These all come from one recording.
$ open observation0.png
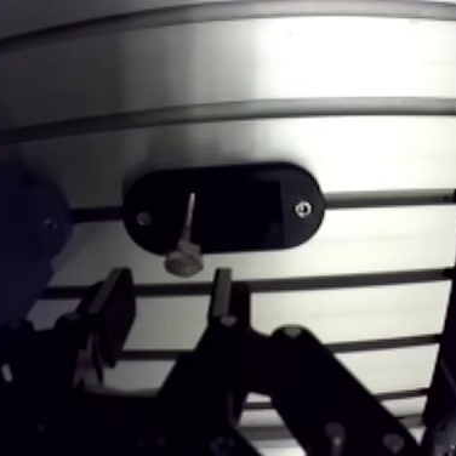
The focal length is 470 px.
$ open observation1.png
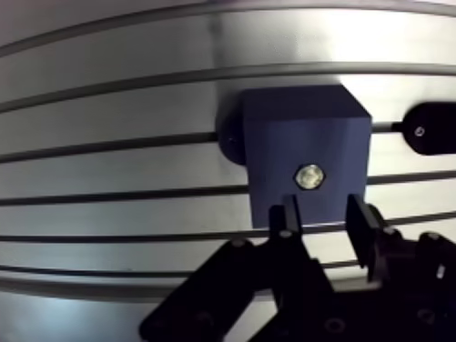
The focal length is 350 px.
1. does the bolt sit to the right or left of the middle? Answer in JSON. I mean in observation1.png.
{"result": "right"}
